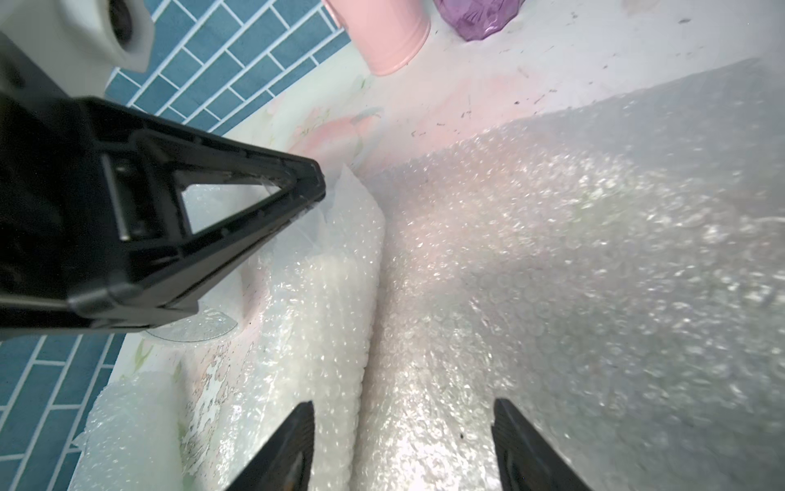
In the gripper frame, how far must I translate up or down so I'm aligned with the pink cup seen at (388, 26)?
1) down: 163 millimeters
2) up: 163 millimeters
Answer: 2
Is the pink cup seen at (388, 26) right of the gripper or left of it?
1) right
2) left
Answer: 2
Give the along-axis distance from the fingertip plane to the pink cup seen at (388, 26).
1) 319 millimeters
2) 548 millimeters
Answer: 1
